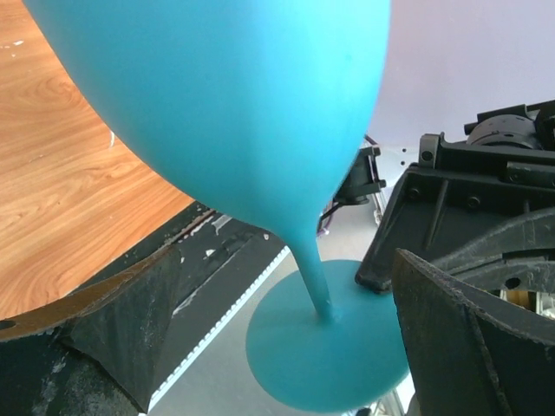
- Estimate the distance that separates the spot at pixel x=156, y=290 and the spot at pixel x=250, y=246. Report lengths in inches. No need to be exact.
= 16
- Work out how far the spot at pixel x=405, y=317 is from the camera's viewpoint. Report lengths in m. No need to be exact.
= 0.13
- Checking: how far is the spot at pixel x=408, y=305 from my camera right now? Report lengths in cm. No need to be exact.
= 13
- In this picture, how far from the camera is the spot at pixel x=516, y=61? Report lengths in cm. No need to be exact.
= 65
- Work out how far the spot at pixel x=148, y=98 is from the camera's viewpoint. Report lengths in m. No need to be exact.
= 0.08
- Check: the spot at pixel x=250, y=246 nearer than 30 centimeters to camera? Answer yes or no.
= No
